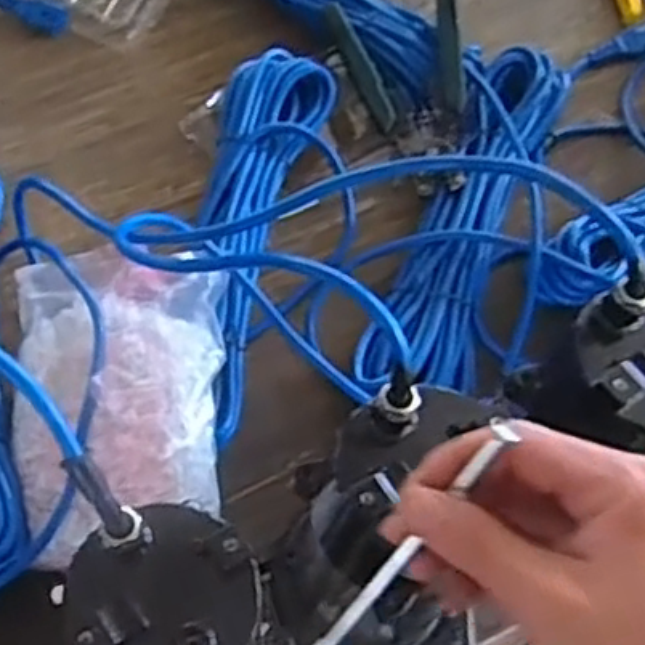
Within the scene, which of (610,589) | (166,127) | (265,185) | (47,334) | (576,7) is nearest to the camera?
(610,589)

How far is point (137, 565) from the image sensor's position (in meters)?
0.413

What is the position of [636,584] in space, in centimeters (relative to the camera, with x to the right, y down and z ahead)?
(10.1, 8.5, 32.8)

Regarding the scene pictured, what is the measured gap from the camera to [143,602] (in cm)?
40.9

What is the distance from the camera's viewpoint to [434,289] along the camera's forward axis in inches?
28.52

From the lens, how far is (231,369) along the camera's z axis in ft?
2.223

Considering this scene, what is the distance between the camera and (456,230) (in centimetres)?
76.6

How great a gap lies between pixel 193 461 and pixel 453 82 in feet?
1.252

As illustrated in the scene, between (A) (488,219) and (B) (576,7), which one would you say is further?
(B) (576,7)

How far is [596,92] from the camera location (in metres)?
0.889

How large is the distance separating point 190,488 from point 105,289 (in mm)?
153

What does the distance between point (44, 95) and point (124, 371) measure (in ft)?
1.041

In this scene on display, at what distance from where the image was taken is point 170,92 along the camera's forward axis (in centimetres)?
85.1

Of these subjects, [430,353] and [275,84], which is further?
[275,84]

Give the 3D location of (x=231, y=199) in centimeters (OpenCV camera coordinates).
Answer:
(-6.9, -9.3, 74.9)

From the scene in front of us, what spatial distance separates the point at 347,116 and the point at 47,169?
264 mm

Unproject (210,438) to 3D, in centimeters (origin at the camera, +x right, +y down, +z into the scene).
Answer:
(-7.0, 7.3, 61.1)

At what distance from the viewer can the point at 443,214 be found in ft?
2.538

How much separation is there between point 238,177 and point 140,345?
18.8 cm

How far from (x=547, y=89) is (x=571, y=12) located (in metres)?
0.133

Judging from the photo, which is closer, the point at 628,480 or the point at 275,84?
the point at 628,480

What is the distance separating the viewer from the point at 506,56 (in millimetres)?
826

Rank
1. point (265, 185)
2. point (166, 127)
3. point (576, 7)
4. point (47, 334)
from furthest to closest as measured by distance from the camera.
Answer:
point (576, 7) > point (166, 127) > point (265, 185) > point (47, 334)
